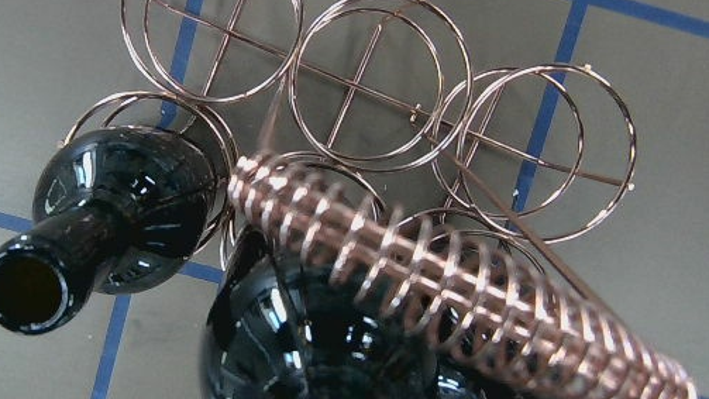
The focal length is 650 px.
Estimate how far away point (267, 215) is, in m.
0.12
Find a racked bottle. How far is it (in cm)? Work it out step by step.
Position in the image: (126, 195)
Opposite edges: (33, 195), (170, 277)
Size in the image = √((170 - 33)² + (277 - 195)²) = 160 px
Real size ≈ 6.5 cm
Distance from the camera = focal length · real size / size in the image = 650 · 6.5 / 160 = 26.4 cm
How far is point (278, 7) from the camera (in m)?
0.41
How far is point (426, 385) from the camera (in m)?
0.19
